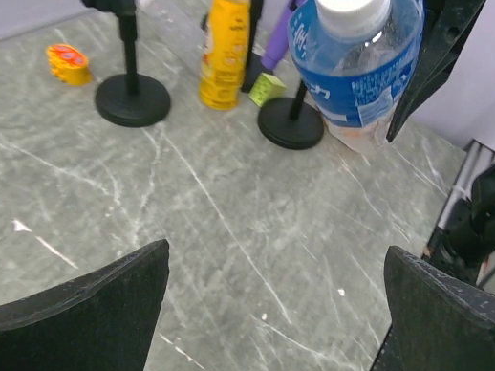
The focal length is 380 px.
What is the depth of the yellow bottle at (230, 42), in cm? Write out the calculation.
True span: about 5.7 cm
Edge pixels: (206, 40), (247, 45)
Span in the image = sqrt((247 - 206)^2 + (45 - 40)^2) = 41 px
Distance from the camera = focal length * true span / span in the image = 380 * 5.7 / 41 = 52.8 cm
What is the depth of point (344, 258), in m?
0.51
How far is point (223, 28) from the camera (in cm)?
50.4
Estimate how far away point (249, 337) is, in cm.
41.4
